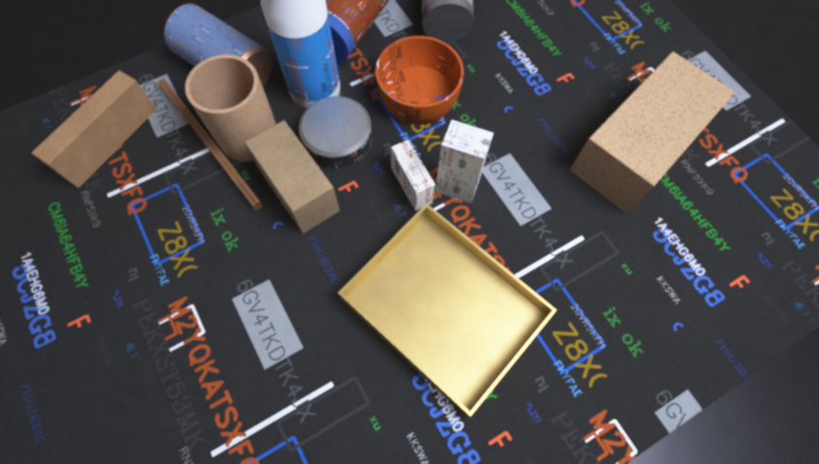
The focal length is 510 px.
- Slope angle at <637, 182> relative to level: 89 degrees
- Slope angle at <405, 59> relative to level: 78 degrees
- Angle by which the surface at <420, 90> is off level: 0 degrees
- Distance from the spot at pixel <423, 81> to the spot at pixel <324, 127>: 15.3 centimeters
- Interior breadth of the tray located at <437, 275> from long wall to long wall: 13.4 centimeters
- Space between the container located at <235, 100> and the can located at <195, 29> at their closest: 0.7 centimeters
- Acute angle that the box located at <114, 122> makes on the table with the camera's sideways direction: 58 degrees
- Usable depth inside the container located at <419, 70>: 4.4 centimeters
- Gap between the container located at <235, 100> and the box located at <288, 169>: 1.1 centimeters
